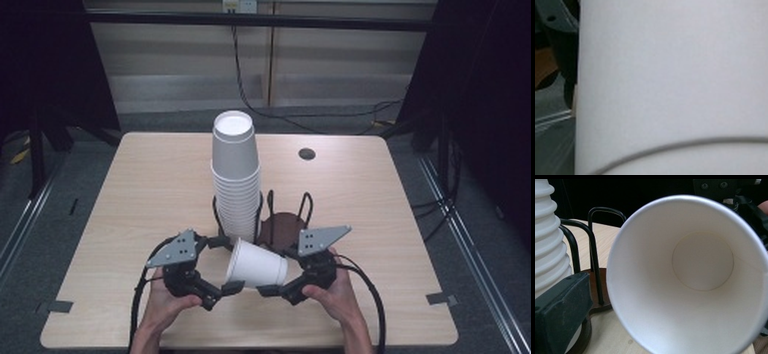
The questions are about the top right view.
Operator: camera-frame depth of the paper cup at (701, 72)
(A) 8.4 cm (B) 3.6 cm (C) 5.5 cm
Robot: (C) 5.5 cm
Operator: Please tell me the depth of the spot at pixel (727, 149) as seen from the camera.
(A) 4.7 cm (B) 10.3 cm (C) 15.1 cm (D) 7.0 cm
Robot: (A) 4.7 cm
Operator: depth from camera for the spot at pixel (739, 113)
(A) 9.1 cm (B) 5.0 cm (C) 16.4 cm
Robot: (B) 5.0 cm
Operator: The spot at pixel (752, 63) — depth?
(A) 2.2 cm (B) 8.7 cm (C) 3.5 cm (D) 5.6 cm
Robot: (D) 5.6 cm
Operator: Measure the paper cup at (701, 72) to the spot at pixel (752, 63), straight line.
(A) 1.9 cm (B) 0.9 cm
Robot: (B) 0.9 cm
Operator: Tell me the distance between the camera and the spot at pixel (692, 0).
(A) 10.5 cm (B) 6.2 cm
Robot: (B) 6.2 cm
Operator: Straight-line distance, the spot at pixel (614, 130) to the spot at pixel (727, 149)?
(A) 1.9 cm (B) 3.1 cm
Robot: (A) 1.9 cm
